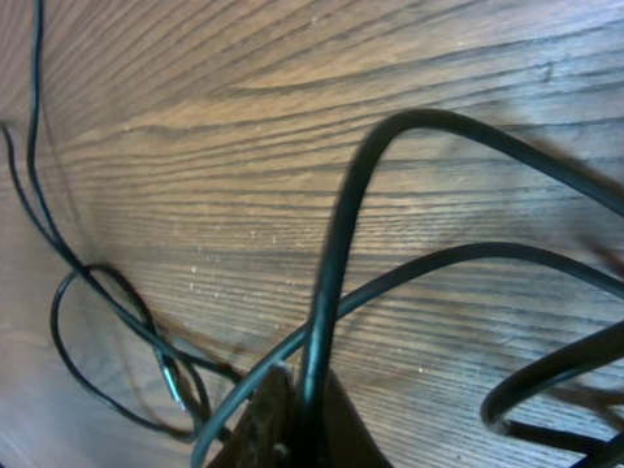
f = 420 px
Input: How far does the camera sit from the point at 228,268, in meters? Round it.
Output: 0.21 m.
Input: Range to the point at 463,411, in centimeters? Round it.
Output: 15 cm.
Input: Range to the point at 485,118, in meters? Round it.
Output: 0.12 m.
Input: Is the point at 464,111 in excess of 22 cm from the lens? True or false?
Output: False.
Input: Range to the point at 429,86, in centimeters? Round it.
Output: 13 cm.
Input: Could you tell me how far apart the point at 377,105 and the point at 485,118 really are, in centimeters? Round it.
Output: 4 cm.
